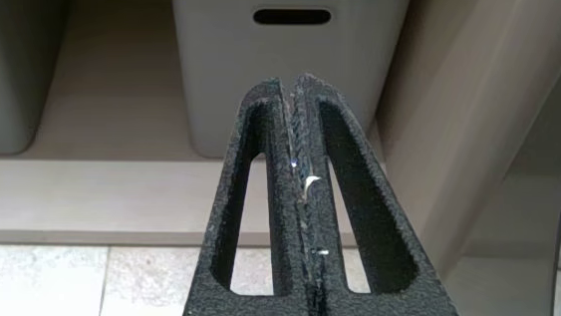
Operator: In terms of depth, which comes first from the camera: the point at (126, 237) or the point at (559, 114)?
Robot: point at (559, 114)
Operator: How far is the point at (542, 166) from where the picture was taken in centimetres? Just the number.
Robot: 44.3
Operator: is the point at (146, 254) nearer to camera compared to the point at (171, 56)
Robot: yes
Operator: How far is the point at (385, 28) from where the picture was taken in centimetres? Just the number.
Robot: 68.5
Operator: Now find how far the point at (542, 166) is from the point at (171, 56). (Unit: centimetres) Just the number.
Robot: 64.9
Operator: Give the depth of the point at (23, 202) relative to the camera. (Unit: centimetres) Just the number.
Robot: 81.0
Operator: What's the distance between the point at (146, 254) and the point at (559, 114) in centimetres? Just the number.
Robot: 54.3
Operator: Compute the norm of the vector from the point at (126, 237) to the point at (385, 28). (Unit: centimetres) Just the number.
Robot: 40.4
